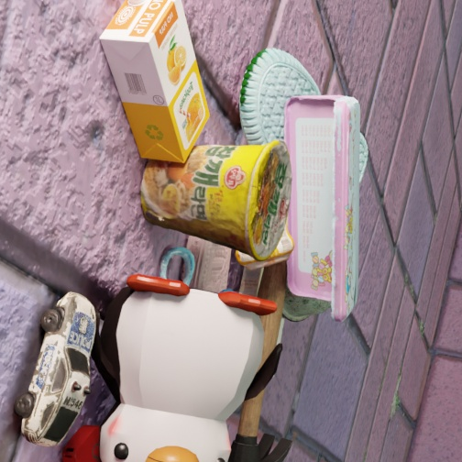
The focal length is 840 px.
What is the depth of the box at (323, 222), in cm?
84.3
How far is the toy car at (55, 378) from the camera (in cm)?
60.8
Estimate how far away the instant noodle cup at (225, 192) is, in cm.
71.2
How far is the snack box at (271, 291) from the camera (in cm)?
98.8
